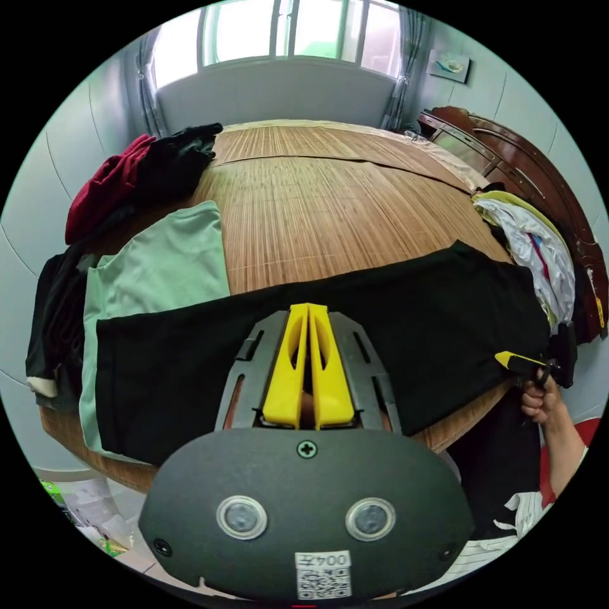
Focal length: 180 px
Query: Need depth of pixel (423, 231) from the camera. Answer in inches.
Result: 14.7 in
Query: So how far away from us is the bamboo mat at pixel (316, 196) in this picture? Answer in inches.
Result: 15.2 in
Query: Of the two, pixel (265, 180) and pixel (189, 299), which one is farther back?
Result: pixel (265, 180)
